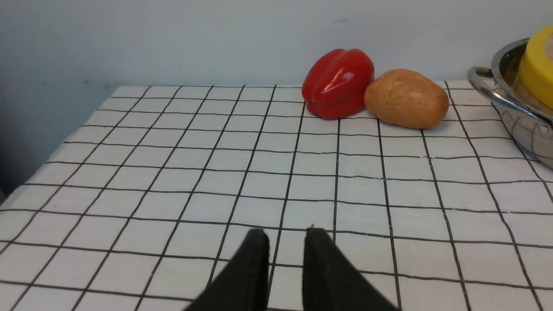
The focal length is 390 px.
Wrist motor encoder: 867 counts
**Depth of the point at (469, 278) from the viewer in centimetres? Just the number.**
29.1

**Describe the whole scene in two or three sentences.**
A white surface marked with a grid of dark lines fills most of the view, with a pale wall behind it. A few items sit toward the far side and the right edge, while most of the surface is empty. The dark tips of a gripper show at the bottom.

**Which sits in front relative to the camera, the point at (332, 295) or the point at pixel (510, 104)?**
point at (332, 295)

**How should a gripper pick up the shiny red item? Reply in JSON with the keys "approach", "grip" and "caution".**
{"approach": "come down from above with the jaws open", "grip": "close gently across its narrower sides", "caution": "its surface looks smooth and may slip, so lift slowly"}

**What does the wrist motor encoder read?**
867 counts

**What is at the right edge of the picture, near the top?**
It is a metal container that looks like a bowl or strainer, with something yellow in it.

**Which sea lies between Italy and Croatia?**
The Adriatic Sea lies between Italy and Croatia.

